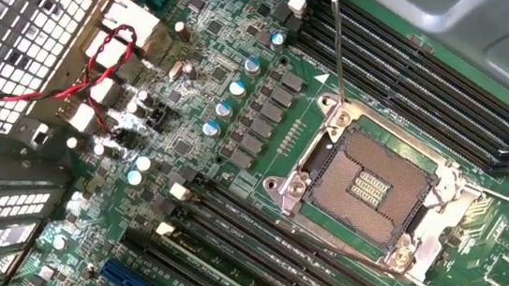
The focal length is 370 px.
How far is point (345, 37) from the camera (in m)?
0.21
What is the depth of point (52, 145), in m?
0.20
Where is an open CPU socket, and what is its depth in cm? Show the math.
Position in the image: (370, 184)
Edge pixels: (325, 160), (414, 217)
Span in pixels = √((414 - 325)² + (217 - 160)²) = 106 px
True span ≈ 5.9 cm
Distance = focal length × true span / span in pixels = 370 × 5.9 / 106 = 20.6 cm
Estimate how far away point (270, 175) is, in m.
0.21
